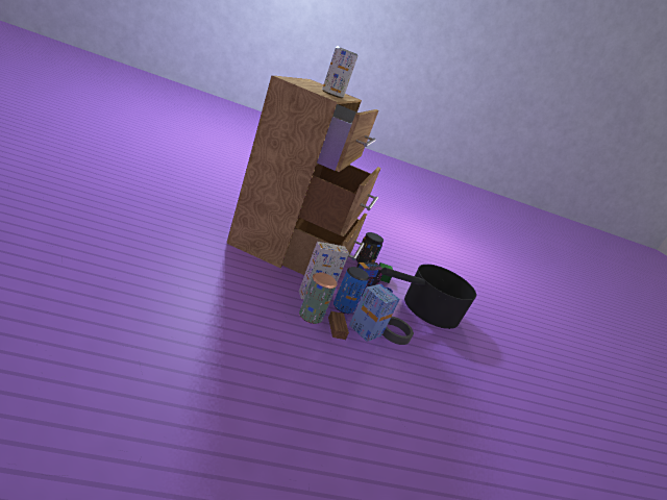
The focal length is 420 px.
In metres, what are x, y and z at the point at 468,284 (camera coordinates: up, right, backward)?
(-0.115, 0.446, -1.384)

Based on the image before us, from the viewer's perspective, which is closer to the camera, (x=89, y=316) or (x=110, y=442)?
(x=110, y=442)

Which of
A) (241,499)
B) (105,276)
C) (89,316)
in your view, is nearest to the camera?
(241,499)

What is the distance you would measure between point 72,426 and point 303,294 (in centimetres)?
62.8

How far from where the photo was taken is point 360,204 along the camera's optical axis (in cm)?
124.7

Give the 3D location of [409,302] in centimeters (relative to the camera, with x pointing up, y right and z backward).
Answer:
(-16.8, 24.2, -134.0)

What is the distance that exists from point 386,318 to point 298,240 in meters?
0.350

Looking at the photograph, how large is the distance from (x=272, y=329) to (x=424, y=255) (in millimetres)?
966

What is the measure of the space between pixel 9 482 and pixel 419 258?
145.2 cm

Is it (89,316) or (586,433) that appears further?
(586,433)

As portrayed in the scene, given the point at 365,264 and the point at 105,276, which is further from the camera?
the point at 365,264

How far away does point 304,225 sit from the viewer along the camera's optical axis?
150.3 centimetres

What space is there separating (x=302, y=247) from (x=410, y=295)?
0.382 m

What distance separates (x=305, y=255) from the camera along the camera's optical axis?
125.5 cm

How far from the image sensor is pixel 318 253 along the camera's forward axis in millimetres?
1109

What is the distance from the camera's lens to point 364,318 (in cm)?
109.8

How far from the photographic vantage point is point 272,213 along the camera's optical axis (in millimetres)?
1222

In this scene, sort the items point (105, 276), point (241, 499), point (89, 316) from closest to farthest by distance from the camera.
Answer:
point (241, 499), point (89, 316), point (105, 276)

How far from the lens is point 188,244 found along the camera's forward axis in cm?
121.7

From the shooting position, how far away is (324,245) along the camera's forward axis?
1.124 meters

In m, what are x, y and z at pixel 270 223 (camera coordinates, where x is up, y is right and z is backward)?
(0.078, -0.186, -1.236)

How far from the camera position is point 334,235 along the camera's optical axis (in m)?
1.536

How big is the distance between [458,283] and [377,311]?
0.470 meters
